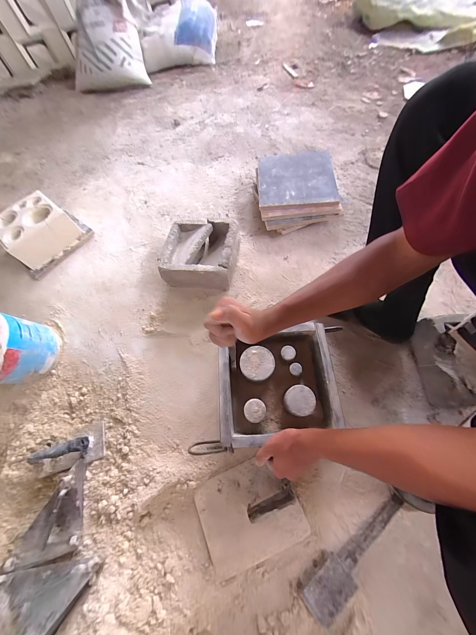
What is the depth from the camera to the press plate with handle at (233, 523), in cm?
47.0
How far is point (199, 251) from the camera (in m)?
0.67
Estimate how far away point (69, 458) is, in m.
0.52
